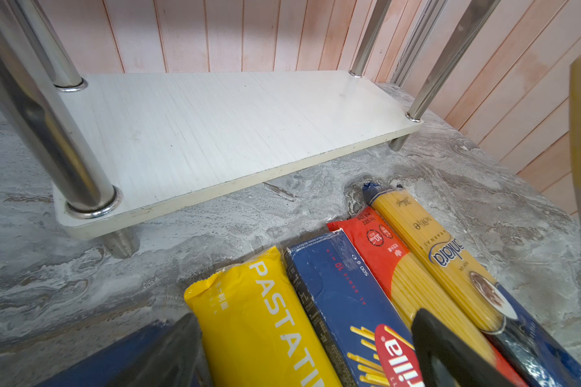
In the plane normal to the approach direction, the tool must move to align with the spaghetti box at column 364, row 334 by 47 millimetres right and 82 millimetres down.
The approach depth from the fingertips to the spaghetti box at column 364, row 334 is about 47 millimetres.
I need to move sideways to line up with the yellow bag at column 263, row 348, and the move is 31 millimetres left.
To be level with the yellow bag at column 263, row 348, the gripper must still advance 34 millimetres.
